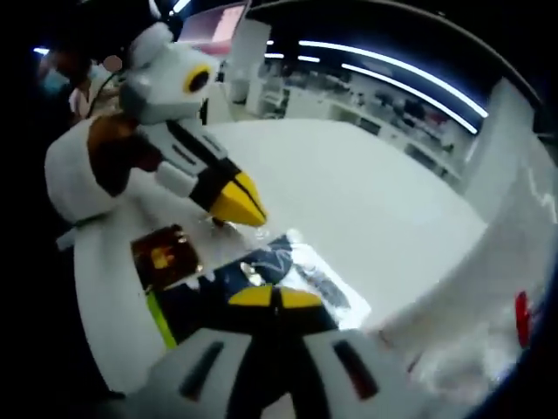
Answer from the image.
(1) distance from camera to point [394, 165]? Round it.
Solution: About 0.52 metres.
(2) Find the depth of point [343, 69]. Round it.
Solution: About 3.47 metres.
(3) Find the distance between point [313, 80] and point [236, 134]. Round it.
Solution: About 4.73 metres.
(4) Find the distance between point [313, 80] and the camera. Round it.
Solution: About 3.84 metres.
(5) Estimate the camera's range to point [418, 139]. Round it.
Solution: About 3.24 metres.
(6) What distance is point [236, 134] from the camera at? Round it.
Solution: About 0.41 metres.
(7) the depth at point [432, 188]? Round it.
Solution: About 0.48 metres.
